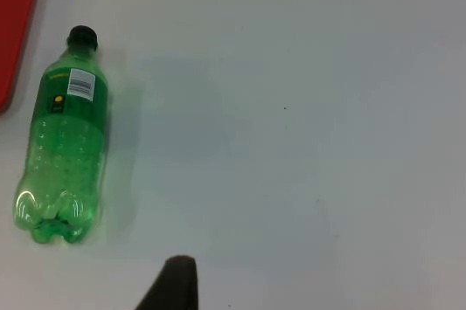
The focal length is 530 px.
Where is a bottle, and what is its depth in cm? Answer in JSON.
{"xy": [57, 196], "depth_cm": 42.0}
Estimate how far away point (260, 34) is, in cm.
60.9
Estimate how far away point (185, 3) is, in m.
0.652
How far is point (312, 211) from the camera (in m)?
0.455
